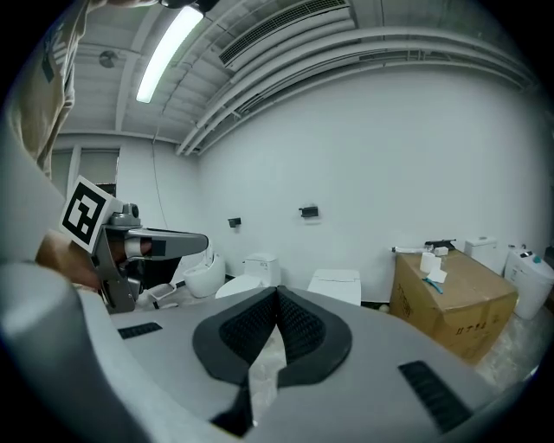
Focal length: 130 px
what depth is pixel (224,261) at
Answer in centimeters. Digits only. 199.4
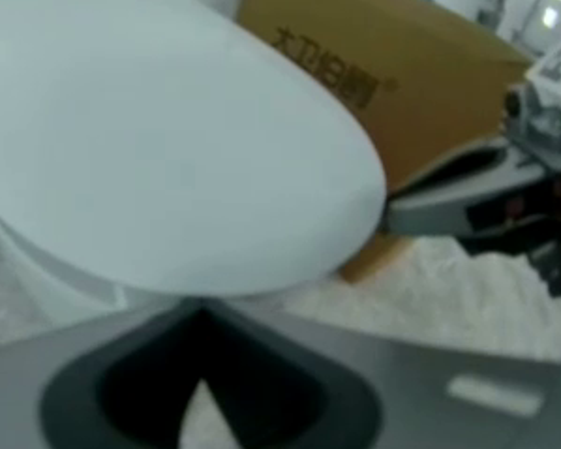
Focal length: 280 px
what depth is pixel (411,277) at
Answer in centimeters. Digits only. 96.0
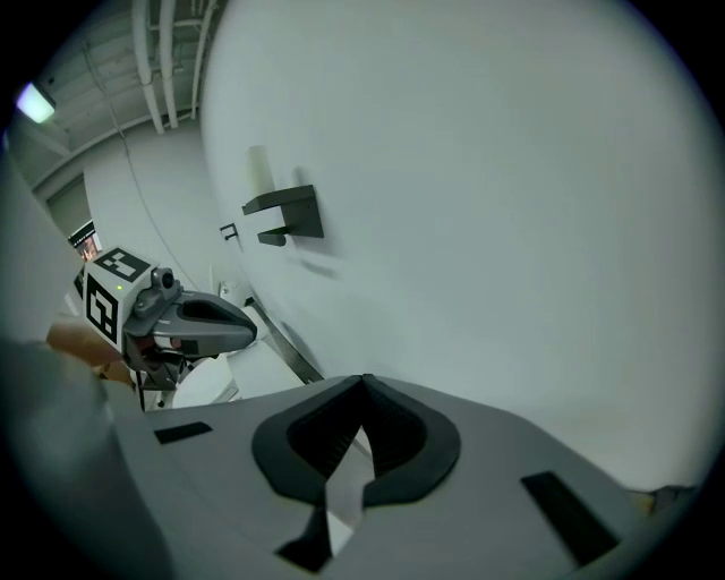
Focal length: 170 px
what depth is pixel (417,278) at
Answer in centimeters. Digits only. 21.0
